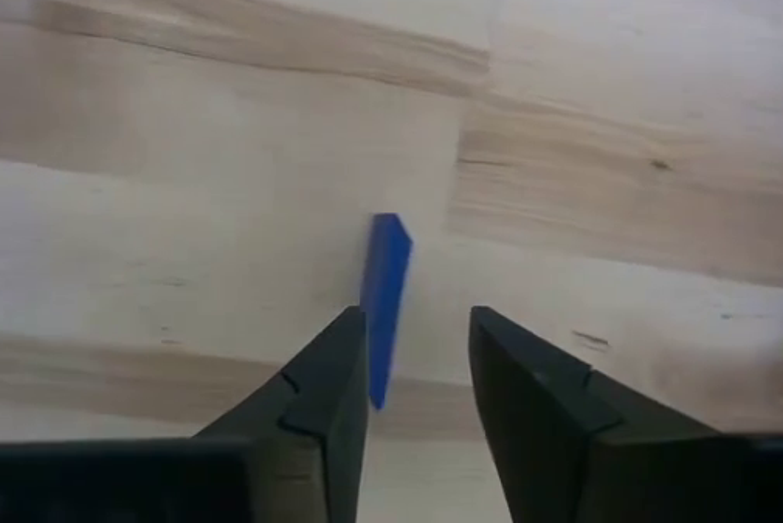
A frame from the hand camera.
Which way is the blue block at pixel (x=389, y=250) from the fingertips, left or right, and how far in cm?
Just about 1 centimetre to the left.
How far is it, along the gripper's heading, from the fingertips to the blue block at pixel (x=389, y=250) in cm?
3 centimetres along the approach axis.
